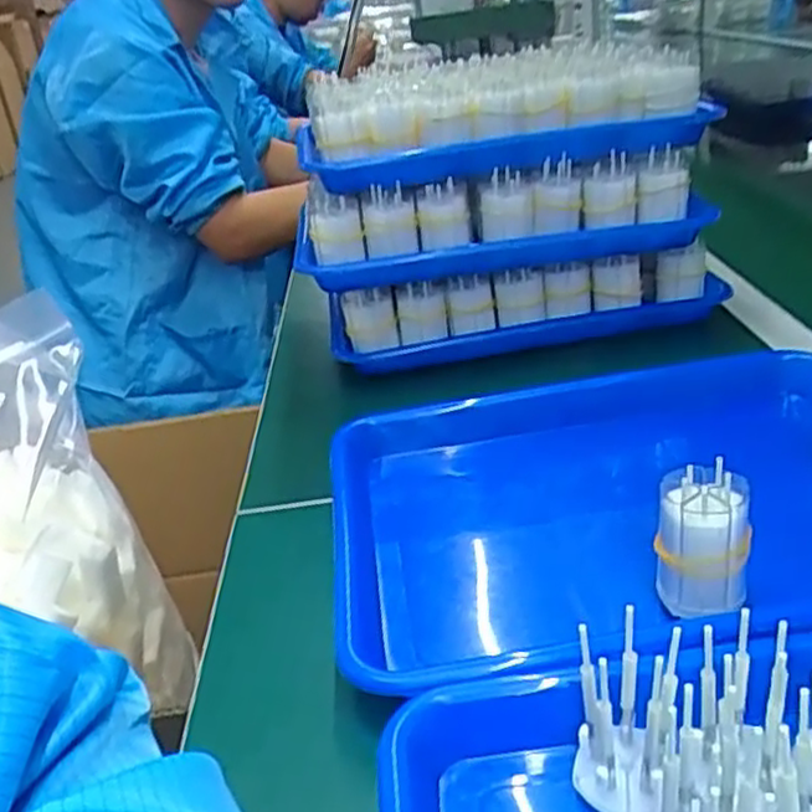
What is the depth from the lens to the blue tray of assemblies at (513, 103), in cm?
68.3
